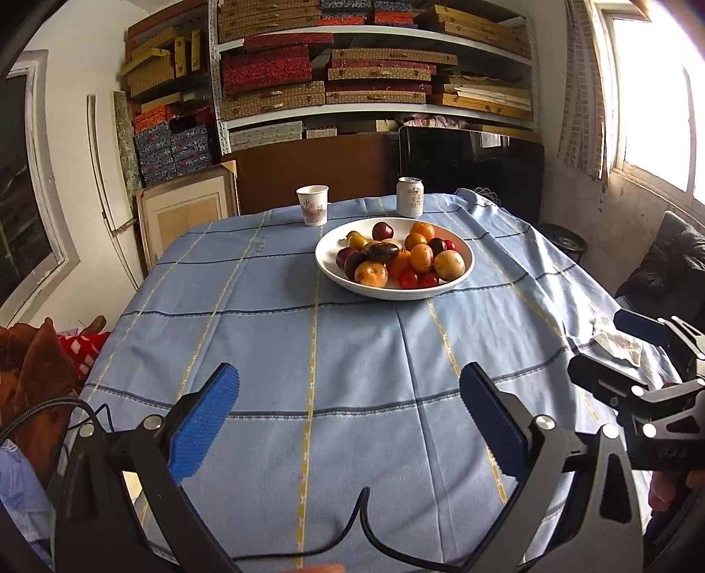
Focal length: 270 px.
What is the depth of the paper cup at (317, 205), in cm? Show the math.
Real size ≈ 6.1 cm
Opposite edges: (300, 205), (327, 205)
Size in the image = 327 - 300 = 27 px
Distance = focal length × real size / size in the image = 270 × 6.1 / 27 = 61.0 cm
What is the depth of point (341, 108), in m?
1.166
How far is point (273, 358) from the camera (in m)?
0.301
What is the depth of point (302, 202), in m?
0.582
